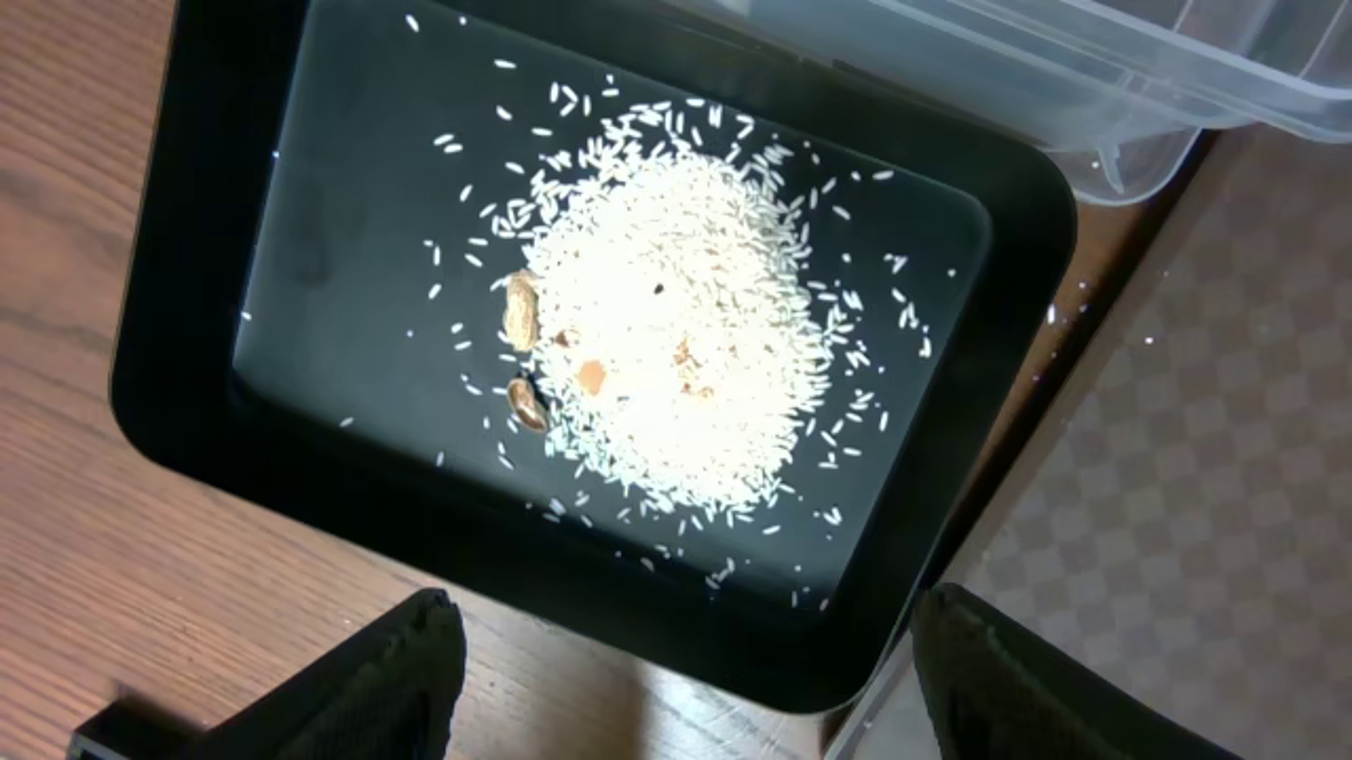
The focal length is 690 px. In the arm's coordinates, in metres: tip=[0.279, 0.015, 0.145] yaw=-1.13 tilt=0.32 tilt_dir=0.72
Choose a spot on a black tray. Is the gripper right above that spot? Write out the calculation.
Black tray: at (237, 389)
Where the gripper would land: (717, 411)
Offset right in the picture ≈ -0.189 m
Offset up in the picture ≈ 0.003 m
Picture right, in the arm's axes = (cos(yaw), sin(yaw)) = (cos(-1.13), sin(-1.13)) = (0.427, -0.904)
Picture up, in the arm's axes = (-sin(yaw), cos(yaw)) = (0.904, 0.427)
Move = offset right × picture right + offset up × picture up = -0.189 × (0.427, -0.904) + 0.003 × (0.904, 0.427) = (-0.078, 0.172) m
Goal = tip + move = (0.279, 0.015) + (-0.078, 0.172) = (0.201, 0.187) m
Length of the move = √((-0.078)² + 0.172²) = 0.189 m
Lined up (within 0.02 m)? 0.189 ≥ 0.02, so no
